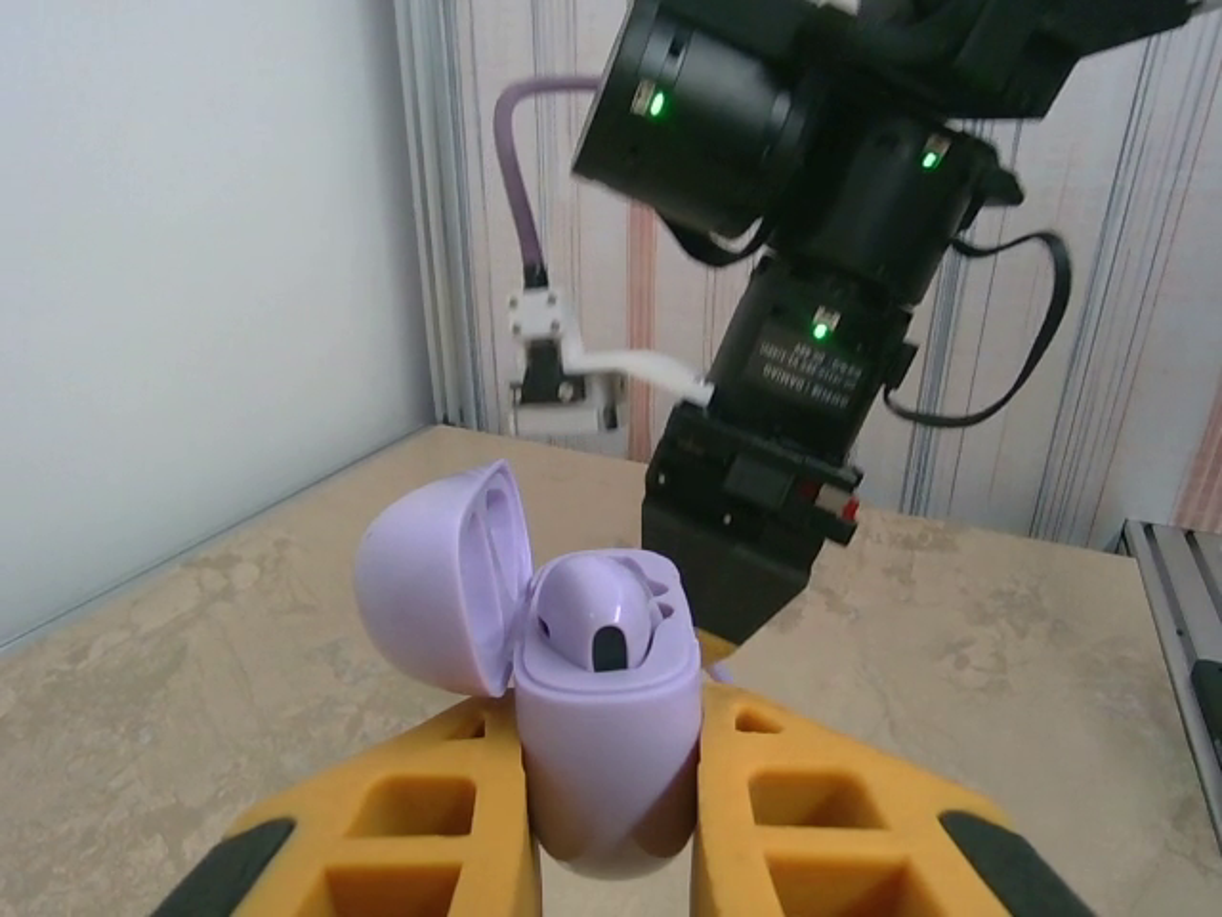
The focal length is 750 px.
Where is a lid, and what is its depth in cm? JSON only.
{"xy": [443, 558], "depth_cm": 7.4}
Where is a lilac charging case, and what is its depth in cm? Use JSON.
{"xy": [592, 635], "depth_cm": 7.4}
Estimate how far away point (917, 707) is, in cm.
44.9
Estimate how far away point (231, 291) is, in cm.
71.6
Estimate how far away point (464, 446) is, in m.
0.83
